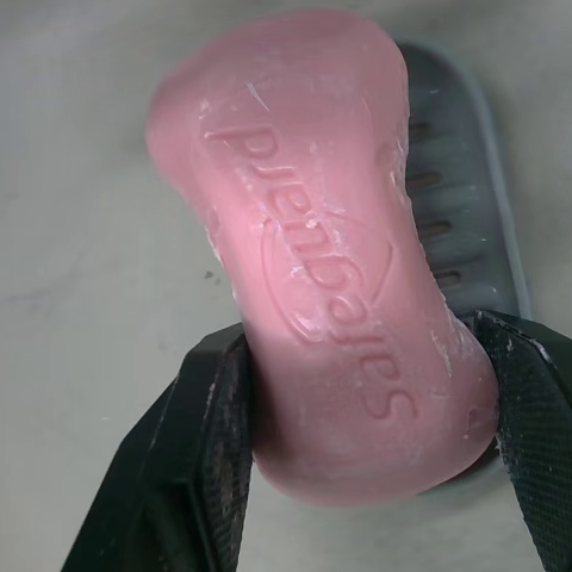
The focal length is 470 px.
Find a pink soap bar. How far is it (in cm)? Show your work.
Pixel: (277, 130)
Edge pixels: (253, 24), (390, 499)
Apparent span = √((390 − 253)² + (499 − 24)²) = 494 px
Actual span ≈ 8.4 cm
Depth = focal length × actual span / apparent span = 470 × 8.4 / 494 = 8.0 cm
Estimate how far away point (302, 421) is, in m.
0.077
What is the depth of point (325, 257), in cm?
7.5
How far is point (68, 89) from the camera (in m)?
0.133
